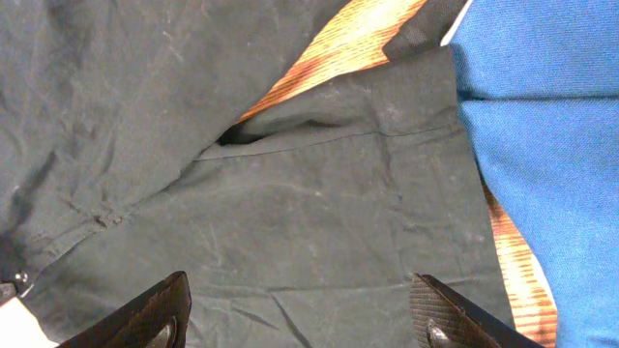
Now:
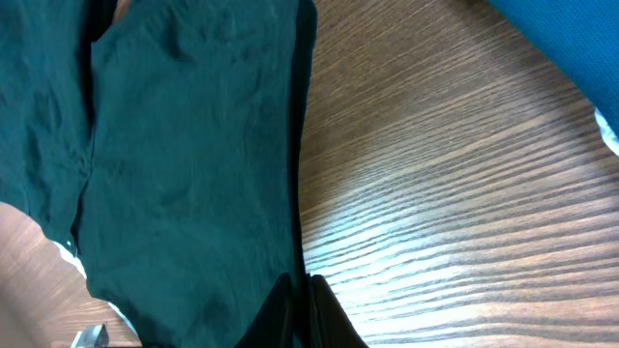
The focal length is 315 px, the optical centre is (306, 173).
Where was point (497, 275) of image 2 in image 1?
out of view
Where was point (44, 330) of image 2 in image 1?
out of view
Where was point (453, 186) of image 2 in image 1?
hidden
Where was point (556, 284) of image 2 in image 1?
out of view
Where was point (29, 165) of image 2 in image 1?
out of view
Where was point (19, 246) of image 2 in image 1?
out of view
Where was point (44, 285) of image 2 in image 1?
out of view
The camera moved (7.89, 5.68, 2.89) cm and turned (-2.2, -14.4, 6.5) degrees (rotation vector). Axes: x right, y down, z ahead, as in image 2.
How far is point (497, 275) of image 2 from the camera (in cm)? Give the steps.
Match in image 1: out of view, so can't triangulate
Depth ~ 19.1 cm
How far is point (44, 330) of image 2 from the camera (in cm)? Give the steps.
Match in image 1: out of view, so can't triangulate
Depth ~ 67.7 cm
